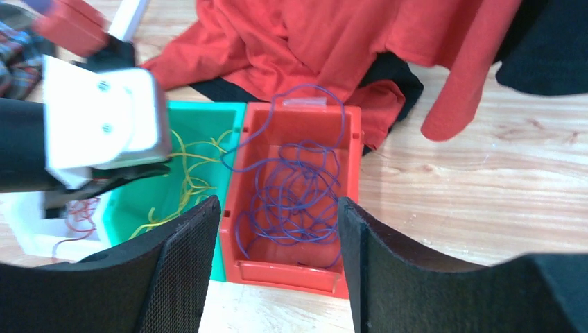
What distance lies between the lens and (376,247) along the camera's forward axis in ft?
0.278

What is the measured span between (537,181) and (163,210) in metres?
0.426

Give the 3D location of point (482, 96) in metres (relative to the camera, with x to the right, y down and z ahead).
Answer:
(0.242, -0.087, 0.373)

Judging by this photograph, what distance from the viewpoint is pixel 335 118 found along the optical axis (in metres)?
0.306

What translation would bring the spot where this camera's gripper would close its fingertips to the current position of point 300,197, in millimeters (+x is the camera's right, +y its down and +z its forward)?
(17, 18, 196)

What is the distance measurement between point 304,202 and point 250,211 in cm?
6.4

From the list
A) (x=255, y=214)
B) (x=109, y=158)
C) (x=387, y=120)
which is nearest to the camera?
(x=109, y=158)

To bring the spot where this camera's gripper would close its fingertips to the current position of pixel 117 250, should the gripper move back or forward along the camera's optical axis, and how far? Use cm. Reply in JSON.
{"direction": "back", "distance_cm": 6.9}

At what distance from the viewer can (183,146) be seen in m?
0.386

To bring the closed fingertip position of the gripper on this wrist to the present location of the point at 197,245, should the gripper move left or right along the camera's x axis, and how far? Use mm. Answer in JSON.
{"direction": "left", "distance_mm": 29}

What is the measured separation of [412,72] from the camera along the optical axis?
0.401m

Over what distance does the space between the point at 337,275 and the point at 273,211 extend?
107 mm

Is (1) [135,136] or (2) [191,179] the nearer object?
(1) [135,136]

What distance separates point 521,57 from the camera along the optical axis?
6.86 inches

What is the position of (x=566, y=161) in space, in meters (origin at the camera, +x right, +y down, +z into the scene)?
(0.303, -0.003, 0.325)

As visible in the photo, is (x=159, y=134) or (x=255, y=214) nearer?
(x=159, y=134)

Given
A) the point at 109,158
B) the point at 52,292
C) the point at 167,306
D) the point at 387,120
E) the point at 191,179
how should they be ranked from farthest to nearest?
1. the point at 191,179
2. the point at 387,120
3. the point at 109,158
4. the point at 167,306
5. the point at 52,292

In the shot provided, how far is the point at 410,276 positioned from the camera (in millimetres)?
61

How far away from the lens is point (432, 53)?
9.32 inches

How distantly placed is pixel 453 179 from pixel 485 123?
0.284 feet

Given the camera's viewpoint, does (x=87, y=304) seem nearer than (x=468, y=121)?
Yes

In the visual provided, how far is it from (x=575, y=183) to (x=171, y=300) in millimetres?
407

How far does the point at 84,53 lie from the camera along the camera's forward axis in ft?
0.438

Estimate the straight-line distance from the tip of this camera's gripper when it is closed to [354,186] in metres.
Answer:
0.134

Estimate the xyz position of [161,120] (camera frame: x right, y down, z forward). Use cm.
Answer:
(-6.1, -2.1, 13.9)

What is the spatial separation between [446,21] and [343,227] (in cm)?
18.1

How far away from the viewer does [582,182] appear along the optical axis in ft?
1.028
